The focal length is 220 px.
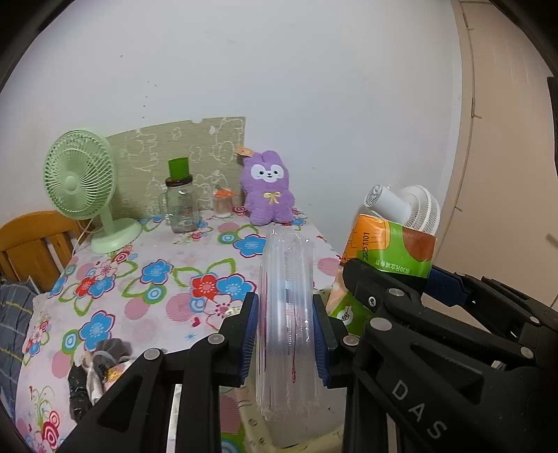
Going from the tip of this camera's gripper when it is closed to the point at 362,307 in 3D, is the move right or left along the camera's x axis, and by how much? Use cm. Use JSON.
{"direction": "right", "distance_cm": 4.4}

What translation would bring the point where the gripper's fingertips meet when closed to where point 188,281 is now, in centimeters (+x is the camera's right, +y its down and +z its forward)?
(-17.2, 3.5, 24.1)

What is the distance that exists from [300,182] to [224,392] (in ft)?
2.091

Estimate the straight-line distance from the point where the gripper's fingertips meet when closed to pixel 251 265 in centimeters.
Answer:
29.9

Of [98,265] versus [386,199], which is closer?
[98,265]

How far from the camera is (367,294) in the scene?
0.095 meters

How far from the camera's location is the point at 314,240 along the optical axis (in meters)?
0.514

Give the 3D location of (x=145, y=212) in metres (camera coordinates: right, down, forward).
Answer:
(-0.435, -0.101, 0.585)

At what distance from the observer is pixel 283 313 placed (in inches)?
3.93

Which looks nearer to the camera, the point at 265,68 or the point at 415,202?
the point at 265,68

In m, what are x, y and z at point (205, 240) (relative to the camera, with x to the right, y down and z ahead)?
(-0.182, -0.007, 0.492)

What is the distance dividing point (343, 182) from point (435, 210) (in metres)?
0.352

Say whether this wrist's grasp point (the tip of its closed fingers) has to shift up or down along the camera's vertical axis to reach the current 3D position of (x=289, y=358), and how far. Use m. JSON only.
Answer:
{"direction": "down", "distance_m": 0.018}

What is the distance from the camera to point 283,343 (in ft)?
0.302

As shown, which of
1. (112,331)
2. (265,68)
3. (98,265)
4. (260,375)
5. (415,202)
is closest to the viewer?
(260,375)

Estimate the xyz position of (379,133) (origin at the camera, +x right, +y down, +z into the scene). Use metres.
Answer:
(0.371, -0.414, 0.671)

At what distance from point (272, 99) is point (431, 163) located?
0.786 metres

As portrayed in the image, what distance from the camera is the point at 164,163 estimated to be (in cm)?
53.4

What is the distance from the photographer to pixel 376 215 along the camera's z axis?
0.673 metres

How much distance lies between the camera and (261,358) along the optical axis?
3.58 inches

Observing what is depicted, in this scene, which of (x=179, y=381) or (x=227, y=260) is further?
(x=227, y=260)

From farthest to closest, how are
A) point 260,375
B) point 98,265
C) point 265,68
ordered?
point 265,68 → point 98,265 → point 260,375

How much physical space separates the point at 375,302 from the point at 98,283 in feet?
1.647

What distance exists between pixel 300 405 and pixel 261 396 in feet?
0.059

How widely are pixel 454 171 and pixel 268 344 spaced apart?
4.045 feet

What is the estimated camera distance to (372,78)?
0.543 metres

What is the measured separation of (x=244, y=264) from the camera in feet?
1.388
